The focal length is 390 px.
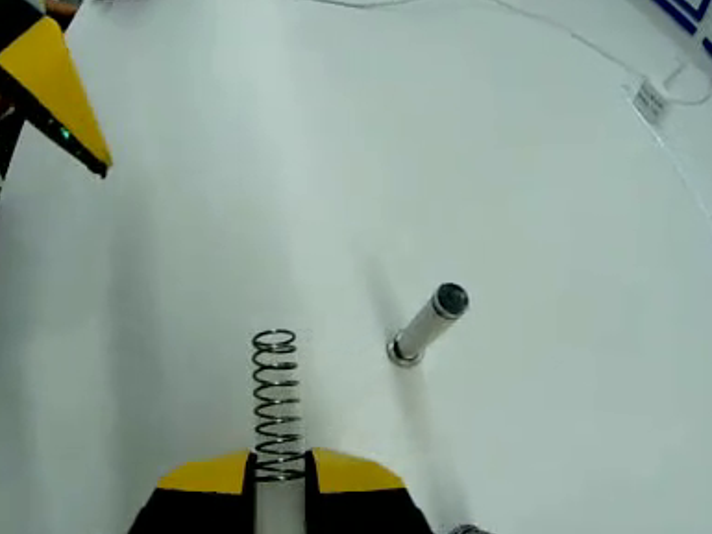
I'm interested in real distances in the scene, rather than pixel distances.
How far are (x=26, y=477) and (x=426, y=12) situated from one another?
468 mm

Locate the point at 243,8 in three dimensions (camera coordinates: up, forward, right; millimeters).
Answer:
(242, 294, -93)

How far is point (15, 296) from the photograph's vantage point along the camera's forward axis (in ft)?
0.484

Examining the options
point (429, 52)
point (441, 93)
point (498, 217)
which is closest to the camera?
point (498, 217)

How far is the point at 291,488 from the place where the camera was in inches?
5.32

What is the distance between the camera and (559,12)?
1.364ft

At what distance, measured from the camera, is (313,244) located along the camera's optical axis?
0.610ft

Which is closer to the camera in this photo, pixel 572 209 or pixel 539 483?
pixel 539 483

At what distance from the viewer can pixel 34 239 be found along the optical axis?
164 millimetres

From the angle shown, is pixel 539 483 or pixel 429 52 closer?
pixel 539 483

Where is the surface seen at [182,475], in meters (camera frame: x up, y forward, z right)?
(-0.052, 0.079, -0.040)

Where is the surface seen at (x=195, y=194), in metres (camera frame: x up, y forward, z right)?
(0.038, 0.190, -0.083)

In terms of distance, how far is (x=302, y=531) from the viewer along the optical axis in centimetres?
12.8

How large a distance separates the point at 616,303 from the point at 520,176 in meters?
0.099

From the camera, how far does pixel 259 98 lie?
231 mm

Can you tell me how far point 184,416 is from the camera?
0.141m

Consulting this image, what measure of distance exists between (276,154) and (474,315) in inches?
5.32

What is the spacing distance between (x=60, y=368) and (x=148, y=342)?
49 mm

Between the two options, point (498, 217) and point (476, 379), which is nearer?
point (476, 379)

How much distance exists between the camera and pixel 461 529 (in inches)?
5.21

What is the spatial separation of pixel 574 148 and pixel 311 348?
0.243 meters

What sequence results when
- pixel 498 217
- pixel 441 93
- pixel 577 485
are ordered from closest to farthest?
pixel 577 485 → pixel 498 217 → pixel 441 93

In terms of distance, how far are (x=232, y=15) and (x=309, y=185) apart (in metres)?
0.216
